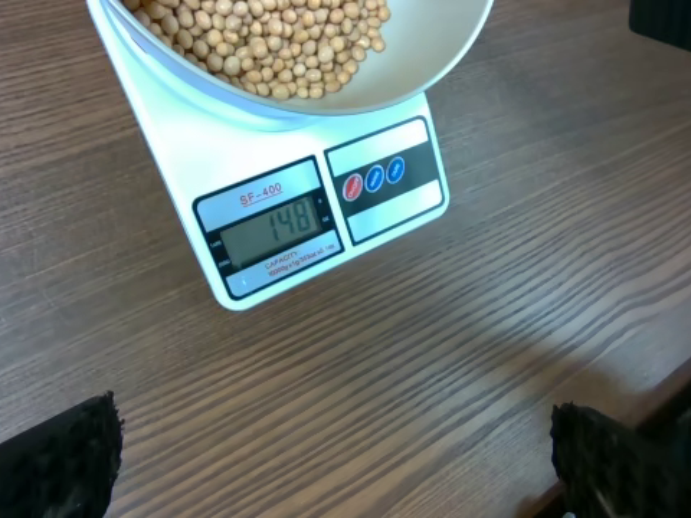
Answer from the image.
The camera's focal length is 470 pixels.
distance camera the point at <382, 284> approx. 29.0 centimetres
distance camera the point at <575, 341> approx. 36.2 centimetres
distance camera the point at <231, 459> approx. 25.9 centimetres
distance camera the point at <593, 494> approx. 8.5 centimetres
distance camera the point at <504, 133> approx. 32.2 centimetres
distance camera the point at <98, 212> approx. 22.5 centimetres
